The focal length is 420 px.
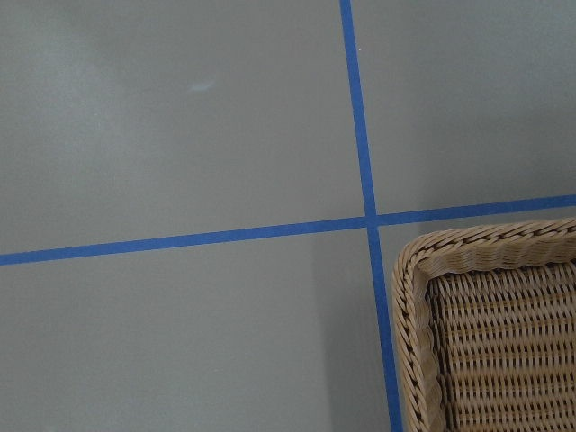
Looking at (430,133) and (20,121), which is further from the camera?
(20,121)

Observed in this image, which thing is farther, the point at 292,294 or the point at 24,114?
the point at 24,114

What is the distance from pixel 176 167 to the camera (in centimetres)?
38.9

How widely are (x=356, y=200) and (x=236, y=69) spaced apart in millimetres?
167

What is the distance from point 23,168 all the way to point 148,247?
0.15 meters

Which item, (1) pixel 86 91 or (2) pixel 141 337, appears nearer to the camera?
(2) pixel 141 337

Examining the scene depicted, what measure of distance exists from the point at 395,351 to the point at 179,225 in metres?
0.22

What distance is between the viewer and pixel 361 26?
1.276 ft

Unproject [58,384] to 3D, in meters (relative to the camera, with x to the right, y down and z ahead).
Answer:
(-0.207, 0.151, 0.377)

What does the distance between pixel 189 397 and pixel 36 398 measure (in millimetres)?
142

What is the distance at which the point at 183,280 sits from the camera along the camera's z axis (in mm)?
379

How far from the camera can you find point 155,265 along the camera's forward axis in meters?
0.38

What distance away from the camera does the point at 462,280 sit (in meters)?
0.34

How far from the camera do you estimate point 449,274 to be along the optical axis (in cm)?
34.8

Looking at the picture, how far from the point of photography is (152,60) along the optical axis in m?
0.40

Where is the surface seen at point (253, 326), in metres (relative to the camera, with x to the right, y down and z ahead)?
(-0.031, 0.096, 0.370)

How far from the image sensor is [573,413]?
0.33 meters

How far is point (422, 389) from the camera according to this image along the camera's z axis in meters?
0.29

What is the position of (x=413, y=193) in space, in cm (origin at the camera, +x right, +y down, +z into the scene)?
(11.2, -2.2, 37.2)

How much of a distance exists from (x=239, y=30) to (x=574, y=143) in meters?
0.32

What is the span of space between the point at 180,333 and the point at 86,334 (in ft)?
0.28
